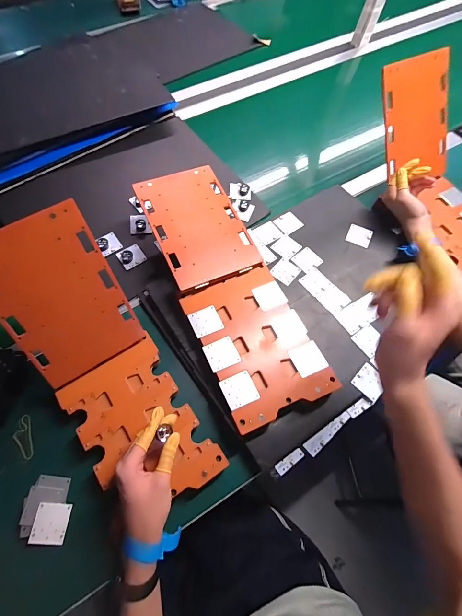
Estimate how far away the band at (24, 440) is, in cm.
49.2
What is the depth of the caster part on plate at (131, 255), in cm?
63.0
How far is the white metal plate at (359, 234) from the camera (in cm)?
63.0
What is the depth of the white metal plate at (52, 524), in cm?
43.2
